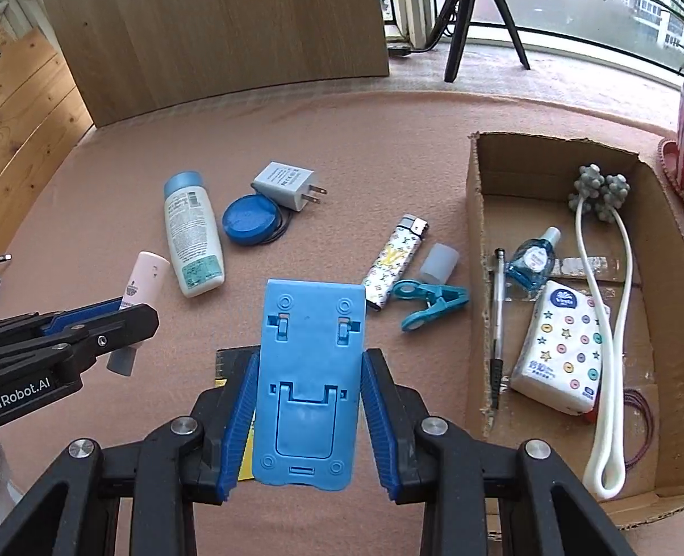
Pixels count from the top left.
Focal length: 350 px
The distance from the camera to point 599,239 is 24 cm.
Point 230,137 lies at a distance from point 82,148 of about 37 cm.
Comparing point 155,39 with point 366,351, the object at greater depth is point 155,39.
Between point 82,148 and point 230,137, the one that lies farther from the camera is point 82,148.
